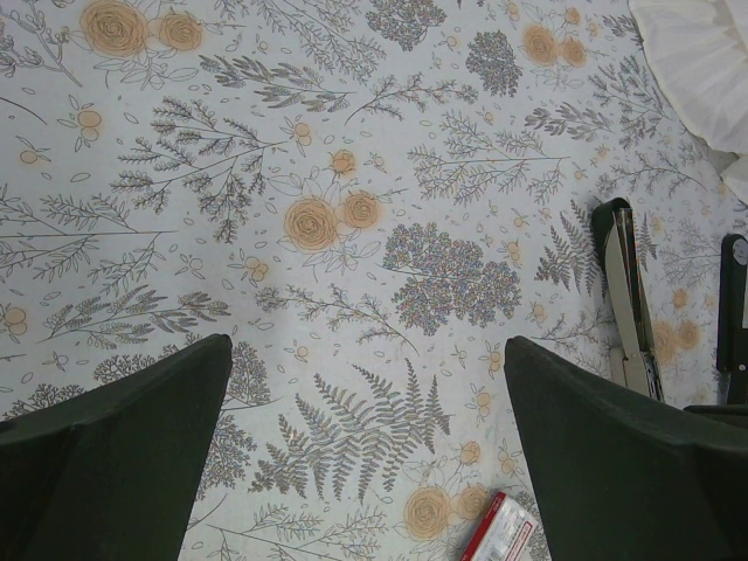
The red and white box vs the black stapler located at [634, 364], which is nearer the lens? the red and white box
